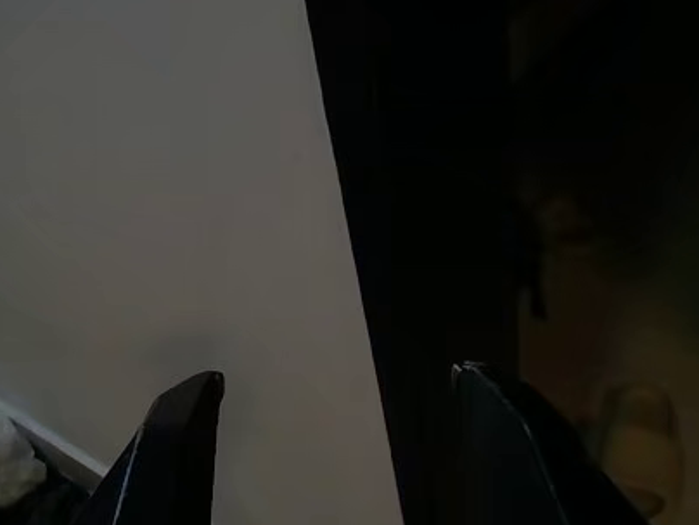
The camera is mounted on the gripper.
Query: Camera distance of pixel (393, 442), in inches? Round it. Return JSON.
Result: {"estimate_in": 20}
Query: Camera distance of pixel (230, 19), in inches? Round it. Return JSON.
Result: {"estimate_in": 14}
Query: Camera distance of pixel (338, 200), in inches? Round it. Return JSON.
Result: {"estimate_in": 16}
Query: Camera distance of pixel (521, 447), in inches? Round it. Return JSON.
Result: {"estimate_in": 3}
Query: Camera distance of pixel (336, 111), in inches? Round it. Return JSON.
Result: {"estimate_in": 14}
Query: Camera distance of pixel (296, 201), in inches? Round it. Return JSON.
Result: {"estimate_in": 16}
